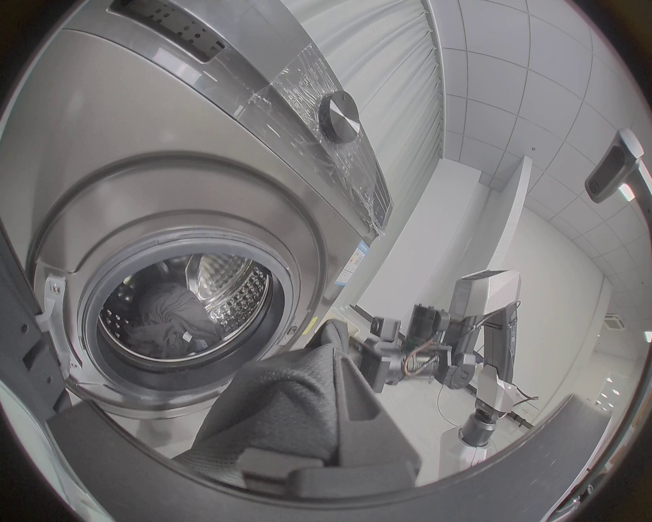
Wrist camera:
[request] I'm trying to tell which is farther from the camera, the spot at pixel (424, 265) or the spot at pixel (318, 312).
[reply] The spot at pixel (424, 265).
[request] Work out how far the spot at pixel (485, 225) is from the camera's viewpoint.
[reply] Approx. 1.955 m.
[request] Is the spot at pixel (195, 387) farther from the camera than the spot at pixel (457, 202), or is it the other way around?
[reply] The spot at pixel (457, 202).
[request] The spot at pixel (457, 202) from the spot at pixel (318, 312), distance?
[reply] Approx. 2.740 m.
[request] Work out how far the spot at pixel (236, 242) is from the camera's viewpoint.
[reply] Approx. 0.174 m.
